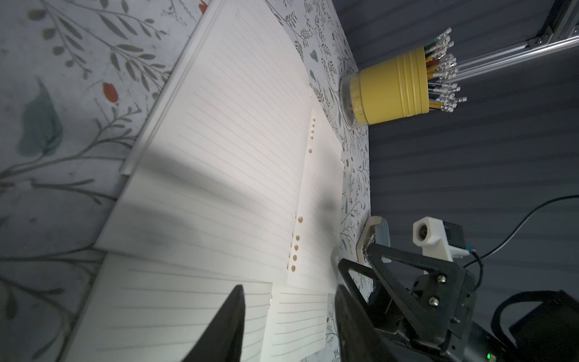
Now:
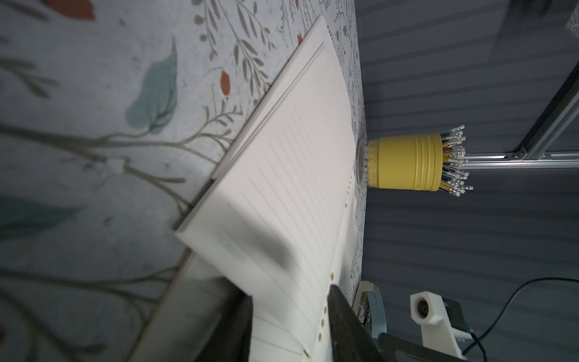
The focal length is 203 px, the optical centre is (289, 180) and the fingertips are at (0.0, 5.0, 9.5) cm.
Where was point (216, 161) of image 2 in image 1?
[123, 157]
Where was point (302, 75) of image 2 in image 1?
[202, 44]
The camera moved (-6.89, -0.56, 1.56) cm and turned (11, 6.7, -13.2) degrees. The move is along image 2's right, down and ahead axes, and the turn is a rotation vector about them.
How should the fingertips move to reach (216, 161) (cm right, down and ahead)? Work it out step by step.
In image 1: (123, 157)
Lens distortion: small
With the camera's turn undone = (123, 157) rotated by (-11, -6.7, 13.2) degrees = (90, 152)
Disparity in x = 90 - 216 = -126 px
Pixels from centre = 90 - 289 = -199 px
Depth = (focal length * move right - pixels from centre * move ahead) / disparity = (203 * (-6.89) - (-199) * 1.56) / (-126) = (-1398.67 - (-310.44)) / (-126) = -1088.23 / (-126) = 8.6 cm
Right of the camera = (x - centre x) * depth / focal length = (216 - 289) * 8.6 / 203 = -3.1 cm
Down from the camera = (y - centre y) * depth / focal length = (161 - 180) * 8.6 / 203 = -0.8 cm
Offset = (right, down, depth) - fingertips = (-3.1, -0.8, 8.6) - (0.0, 5.0, 9.5) = (-3.1, -5.8, -0.9) cm
Between the fingers? no
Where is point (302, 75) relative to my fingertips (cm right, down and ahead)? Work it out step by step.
In image 1: (202, 44)
Lens distortion: small
With the camera's turn undone = (202, 44) rotated by (-11, -6.7, 13.2) degrees = (212, 73)
Disparity in x = 212 - 302 = -90 px
Pixels from centre = 212 - 289 = -77 px
Depth = (focal length * move right - pixels from centre * move ahead) / disparity = (203 * (-6.89) - (-77) * 1.56) / (-90) = (-1398.67 - (-120.12)) / (-90) = -1278.55 / (-90) = 14.2 cm
Right of the camera ≈ 0.9 cm
Down from the camera ≈ -6.9 cm
Offset = (right, down, depth) - fingertips = (0.9, -6.9, 14.2) - (0.0, 5.0, 9.5) = (0.9, -11.9, 4.7) cm
Between the fingers? no
